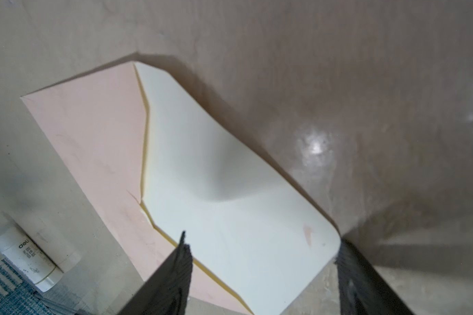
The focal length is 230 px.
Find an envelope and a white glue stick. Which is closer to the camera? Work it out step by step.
Envelope: pixel (166, 174), depth ≈ 11.7 cm
White glue stick: pixel (11, 241), depth ≈ 28.4 cm
Compare the depths: 11.7 < 28.4
Closer to the camera: envelope
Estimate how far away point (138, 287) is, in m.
0.22
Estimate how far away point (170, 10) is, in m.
0.08
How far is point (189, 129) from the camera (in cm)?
9.6
